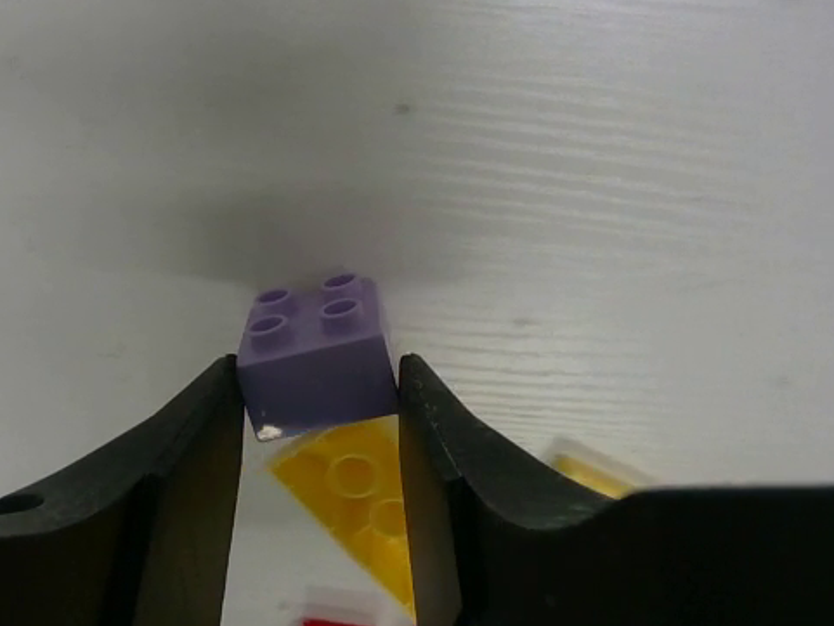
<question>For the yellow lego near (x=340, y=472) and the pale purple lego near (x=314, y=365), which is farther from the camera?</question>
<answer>The yellow lego.</answer>
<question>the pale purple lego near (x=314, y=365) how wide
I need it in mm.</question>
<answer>Looks like 30 mm.</answer>
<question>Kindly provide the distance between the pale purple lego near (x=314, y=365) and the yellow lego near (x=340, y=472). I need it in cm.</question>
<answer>Somewhere around 3.9 cm.</answer>
